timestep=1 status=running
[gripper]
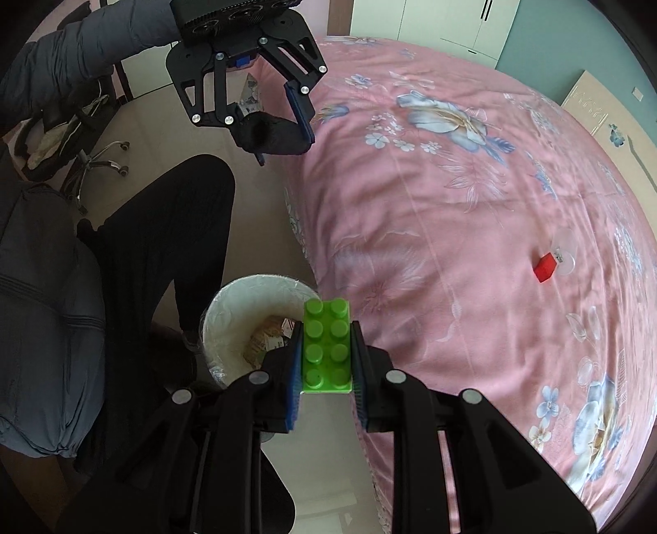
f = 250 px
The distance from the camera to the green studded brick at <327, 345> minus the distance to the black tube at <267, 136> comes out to -5.9cm.
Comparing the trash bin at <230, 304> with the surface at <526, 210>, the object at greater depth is the trash bin at <230, 304>.
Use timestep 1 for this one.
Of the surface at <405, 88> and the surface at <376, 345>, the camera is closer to the surface at <376, 345>.
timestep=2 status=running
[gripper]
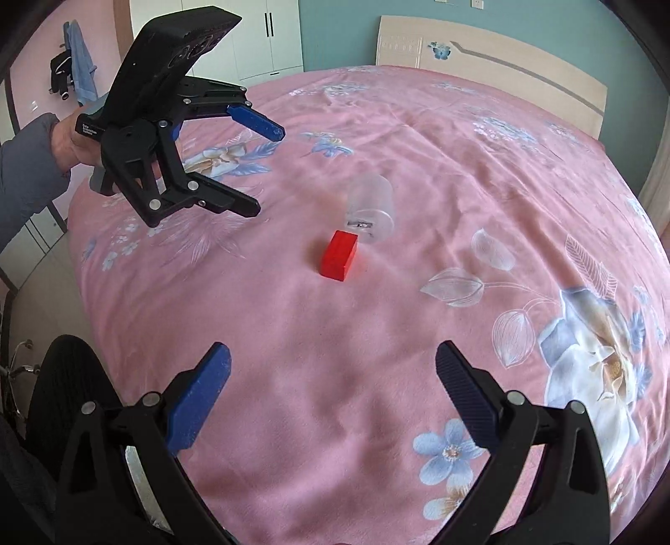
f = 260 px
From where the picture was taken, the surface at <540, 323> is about 16.0cm away.
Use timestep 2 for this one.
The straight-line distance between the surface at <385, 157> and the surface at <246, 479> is 40.1cm.
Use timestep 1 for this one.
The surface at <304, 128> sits 18.9cm from the camera.
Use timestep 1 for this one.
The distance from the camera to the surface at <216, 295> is 45.8cm.
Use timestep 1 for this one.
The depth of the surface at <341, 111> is 33.0cm.
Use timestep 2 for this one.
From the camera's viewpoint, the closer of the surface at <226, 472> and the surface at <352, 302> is the surface at <226, 472>.
